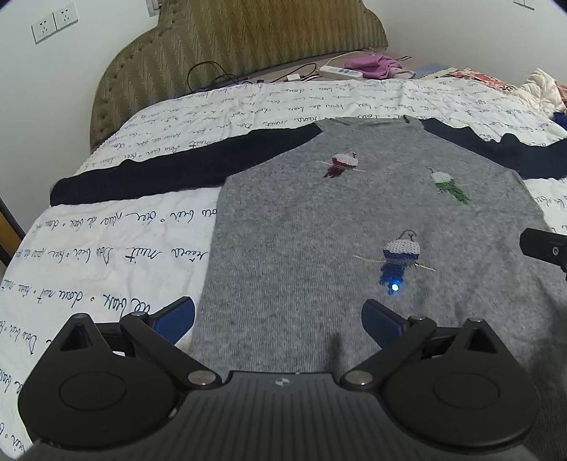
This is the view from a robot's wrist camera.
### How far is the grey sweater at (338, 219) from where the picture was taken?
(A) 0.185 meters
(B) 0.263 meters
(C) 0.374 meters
(B)

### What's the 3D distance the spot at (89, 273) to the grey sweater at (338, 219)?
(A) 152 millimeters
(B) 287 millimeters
(B)

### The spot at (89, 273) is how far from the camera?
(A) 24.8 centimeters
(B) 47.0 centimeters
(A)

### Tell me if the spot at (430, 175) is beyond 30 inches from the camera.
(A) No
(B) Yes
(A)

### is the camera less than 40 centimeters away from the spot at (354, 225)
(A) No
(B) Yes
(B)

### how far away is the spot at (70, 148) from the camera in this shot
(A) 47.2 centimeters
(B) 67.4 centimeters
(B)

